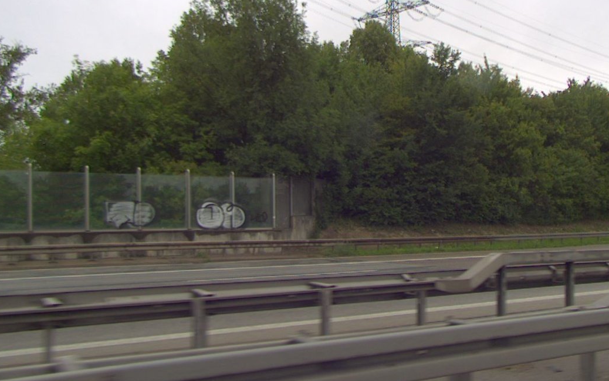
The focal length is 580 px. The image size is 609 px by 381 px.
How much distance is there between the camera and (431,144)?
3468cm

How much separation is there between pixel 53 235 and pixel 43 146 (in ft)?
20.7

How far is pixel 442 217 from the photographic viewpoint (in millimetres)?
36233

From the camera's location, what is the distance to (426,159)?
110ft

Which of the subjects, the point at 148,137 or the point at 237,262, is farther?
the point at 148,137

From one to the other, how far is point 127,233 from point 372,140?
53.1 ft

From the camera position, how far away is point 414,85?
35144 millimetres

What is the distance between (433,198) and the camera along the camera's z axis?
35.2 metres

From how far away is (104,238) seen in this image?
22257 millimetres

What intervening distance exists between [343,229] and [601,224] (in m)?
18.6

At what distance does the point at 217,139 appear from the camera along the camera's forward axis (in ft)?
96.3

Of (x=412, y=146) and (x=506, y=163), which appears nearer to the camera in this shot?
(x=412, y=146)

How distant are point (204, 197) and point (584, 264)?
62.7ft

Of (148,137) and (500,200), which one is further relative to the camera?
(500,200)

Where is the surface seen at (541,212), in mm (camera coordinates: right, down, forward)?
(17460, 1526, 41548)

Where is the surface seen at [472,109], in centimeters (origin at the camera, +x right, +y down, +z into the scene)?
(1151, -534, 3915)

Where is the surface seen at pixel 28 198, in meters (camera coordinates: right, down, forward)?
(-12.38, 0.35, 26.71)

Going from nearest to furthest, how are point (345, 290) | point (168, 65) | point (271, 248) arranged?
point (345, 290)
point (271, 248)
point (168, 65)

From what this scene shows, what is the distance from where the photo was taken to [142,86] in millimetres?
27940

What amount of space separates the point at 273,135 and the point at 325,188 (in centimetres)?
472

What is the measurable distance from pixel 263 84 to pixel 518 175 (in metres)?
20.1

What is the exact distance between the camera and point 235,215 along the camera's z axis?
26.3 metres

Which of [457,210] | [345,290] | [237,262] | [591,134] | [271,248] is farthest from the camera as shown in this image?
[591,134]
